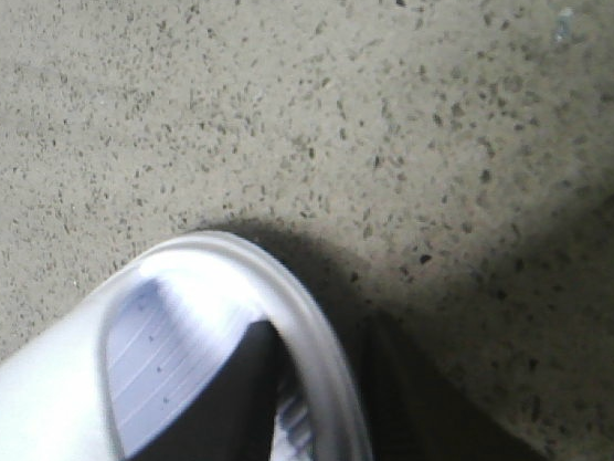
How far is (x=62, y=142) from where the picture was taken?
21.7 centimetres

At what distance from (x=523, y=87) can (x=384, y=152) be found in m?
0.034

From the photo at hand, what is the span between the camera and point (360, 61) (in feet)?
0.443

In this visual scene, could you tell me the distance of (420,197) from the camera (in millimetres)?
125

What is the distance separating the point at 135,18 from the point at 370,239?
4.77 inches

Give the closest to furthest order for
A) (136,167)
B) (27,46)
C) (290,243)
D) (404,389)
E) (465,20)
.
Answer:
(404,389), (465,20), (290,243), (136,167), (27,46)

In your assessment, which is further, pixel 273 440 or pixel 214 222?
pixel 214 222

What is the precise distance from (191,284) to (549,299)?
85 mm

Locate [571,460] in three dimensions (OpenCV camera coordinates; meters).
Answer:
(0.052, 0.045, 0.107)

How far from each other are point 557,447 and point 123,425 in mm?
111

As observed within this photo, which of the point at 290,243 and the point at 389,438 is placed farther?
the point at 290,243

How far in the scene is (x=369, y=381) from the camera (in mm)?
115

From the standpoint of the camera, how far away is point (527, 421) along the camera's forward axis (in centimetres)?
11.1

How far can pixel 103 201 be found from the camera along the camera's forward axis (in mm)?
200

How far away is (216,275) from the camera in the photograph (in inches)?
5.20

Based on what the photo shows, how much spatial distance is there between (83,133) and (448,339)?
0.158 meters

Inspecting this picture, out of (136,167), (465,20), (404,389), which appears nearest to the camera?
(404,389)

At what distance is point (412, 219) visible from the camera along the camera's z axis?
0.127m

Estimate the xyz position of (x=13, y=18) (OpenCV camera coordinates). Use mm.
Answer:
(-129, -93, 241)

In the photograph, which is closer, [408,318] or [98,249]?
[408,318]

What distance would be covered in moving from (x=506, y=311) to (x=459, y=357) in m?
0.015

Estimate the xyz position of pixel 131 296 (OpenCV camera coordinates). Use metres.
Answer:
(-0.048, 0.018, 0.152)

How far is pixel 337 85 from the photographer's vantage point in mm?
139
